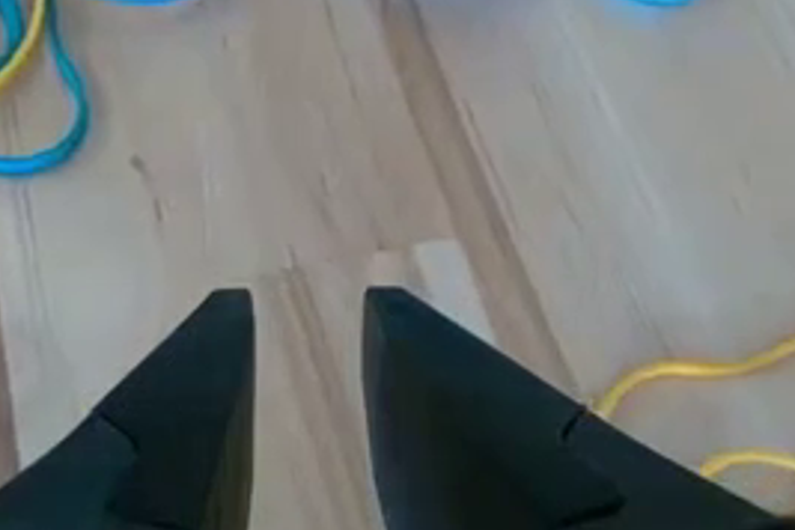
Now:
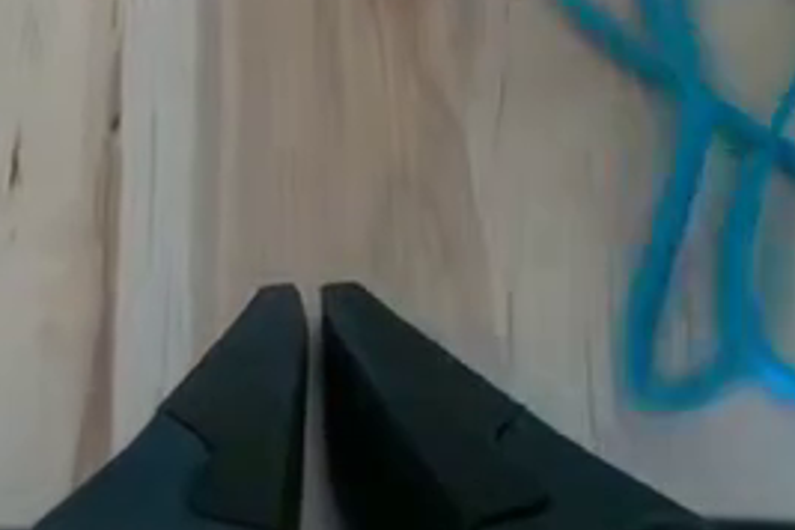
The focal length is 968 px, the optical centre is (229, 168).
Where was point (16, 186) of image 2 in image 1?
out of view
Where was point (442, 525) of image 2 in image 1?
on the gripper
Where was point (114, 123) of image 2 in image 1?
out of view
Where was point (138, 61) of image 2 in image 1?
out of view
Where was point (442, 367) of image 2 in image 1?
on the gripper
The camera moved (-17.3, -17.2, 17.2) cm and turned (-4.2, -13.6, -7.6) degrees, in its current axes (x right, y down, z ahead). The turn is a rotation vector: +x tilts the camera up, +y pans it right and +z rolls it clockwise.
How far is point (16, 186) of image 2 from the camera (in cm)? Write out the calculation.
In image 1: out of view, so can't triangulate
Depth by eye: about 11.8 cm
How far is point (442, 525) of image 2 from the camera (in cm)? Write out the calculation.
In image 1: it moves with the camera, so can't triangulate
Depth by eye: about 6.4 cm
